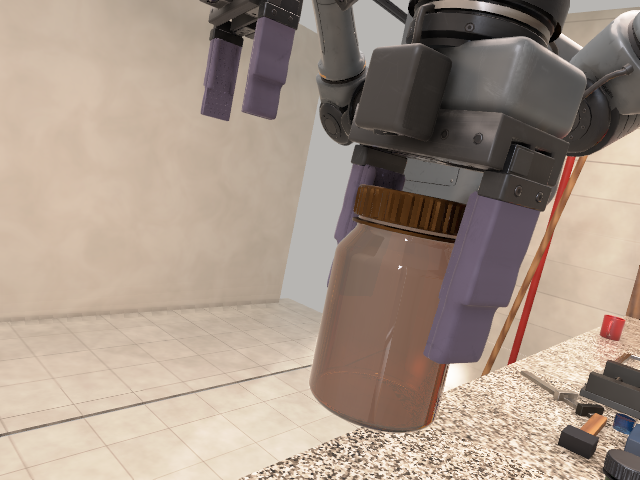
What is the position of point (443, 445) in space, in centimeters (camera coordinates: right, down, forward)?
(20.1, 33.4, 75.0)

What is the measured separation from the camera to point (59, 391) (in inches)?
91.96

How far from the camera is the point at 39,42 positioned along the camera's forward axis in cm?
282.7

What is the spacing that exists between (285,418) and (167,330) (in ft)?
4.45

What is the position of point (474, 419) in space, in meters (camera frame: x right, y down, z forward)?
(0.291, 0.338, 0.870)

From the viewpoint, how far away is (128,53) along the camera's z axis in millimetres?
3216

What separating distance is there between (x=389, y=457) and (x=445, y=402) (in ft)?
0.92

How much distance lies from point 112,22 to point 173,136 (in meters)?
0.86

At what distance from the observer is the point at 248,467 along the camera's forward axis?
2043 millimetres

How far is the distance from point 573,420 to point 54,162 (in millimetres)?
3198

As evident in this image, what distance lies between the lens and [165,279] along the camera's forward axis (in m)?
3.82

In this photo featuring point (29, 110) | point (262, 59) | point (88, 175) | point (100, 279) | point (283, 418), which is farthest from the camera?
point (100, 279)

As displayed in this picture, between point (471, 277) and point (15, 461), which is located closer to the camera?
point (471, 277)

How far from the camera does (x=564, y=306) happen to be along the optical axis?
9.698 feet

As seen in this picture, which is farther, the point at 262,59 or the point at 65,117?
the point at 65,117

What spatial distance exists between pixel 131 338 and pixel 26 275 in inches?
31.25

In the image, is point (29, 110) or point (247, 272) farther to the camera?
point (247, 272)

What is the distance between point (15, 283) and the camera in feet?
9.92

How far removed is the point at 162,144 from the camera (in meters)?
3.54

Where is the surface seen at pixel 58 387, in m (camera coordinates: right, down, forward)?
(-1.343, 0.757, 2.371)

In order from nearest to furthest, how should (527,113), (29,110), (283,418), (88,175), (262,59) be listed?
(527,113), (262,59), (283,418), (29,110), (88,175)

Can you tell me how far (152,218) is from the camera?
361.7cm

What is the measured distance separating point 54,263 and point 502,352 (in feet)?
10.33
